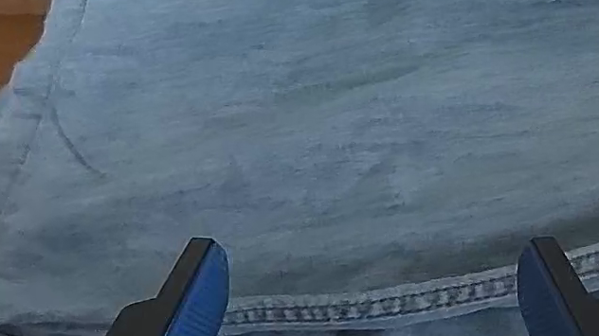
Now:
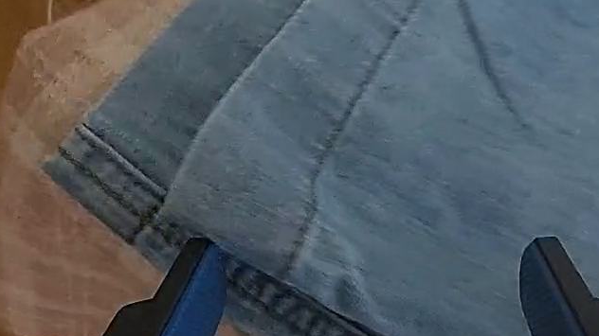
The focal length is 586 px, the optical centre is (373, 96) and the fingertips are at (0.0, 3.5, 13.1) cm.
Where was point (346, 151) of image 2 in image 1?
out of view
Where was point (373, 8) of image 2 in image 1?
[3, 167]
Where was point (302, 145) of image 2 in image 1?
out of view
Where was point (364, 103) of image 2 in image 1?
[0, 220]
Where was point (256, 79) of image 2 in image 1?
out of view
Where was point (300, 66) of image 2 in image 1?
out of view
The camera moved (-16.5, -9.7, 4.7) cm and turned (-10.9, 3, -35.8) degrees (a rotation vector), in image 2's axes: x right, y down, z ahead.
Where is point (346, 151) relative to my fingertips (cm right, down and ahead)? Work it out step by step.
In image 1: out of view, so can't triangulate
Estimated depth ≈ 15.0 cm
Right of the camera = (x − centre x) × depth / focal length = (346 − 373) × 15.0 / 586 = -0.7 cm
Down from the camera = (y − centre y) × depth / focal length = (151 − 96) × 15.0 / 586 = 1.4 cm
Offset = (right, down, depth) − fingertips = (-0.7, 1.4, 15.0) − (0.0, 3.5, 13.1) = (-0.7, -2.1, 1.9) cm
Is that point where the fingertips would close? no
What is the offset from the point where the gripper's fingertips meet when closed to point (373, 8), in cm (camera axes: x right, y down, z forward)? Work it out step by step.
In image 1: (3, 167)
Lens distortion: too large to triangulate
Estimated depth ≈ 17.9 cm
Right of the camera = (x − centre x) × depth / focal length = (373 − 373) × 17.9 / 586 = 0.0 cm
Down from the camera = (y − centre y) × depth / focal length = (8 − 96) × 17.9 / 586 = -2.7 cm
Offset = (right, down, depth) − fingertips = (0.0, -2.7, 17.9) − (0.0, 3.5, 13.1) = (0.0, -6.2, 4.8) cm
Is that point where the fingertips would close? no
